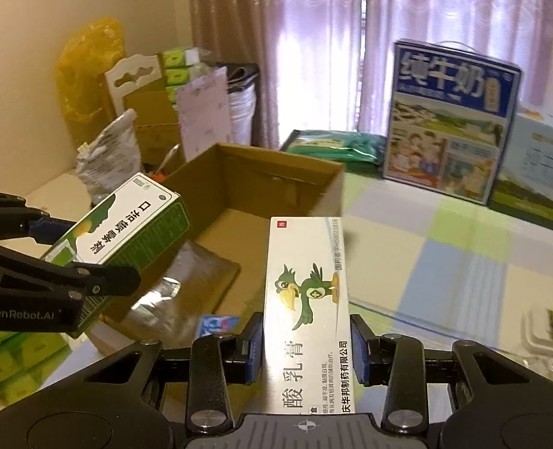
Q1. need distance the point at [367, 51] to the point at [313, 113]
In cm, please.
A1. About 43.8 cm

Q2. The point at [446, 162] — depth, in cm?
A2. About 56.6 cm

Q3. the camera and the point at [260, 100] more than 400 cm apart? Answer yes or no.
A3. No

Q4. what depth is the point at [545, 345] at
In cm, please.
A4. About 30.6 cm

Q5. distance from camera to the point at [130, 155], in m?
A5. About 1.129 m

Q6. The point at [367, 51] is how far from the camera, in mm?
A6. About 1363 mm

